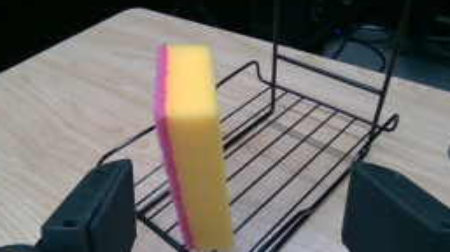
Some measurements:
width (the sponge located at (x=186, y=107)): 2.8 centimeters.
